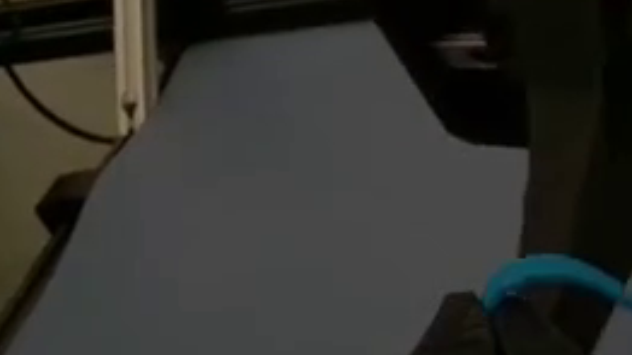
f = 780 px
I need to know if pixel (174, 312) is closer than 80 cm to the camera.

yes

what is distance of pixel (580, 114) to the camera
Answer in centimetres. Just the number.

14.4

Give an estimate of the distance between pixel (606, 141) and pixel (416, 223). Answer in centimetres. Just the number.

22.1

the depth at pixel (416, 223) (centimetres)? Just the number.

36.6

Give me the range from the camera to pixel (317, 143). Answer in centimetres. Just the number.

44.0

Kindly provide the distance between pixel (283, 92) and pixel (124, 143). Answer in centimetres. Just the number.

10.2

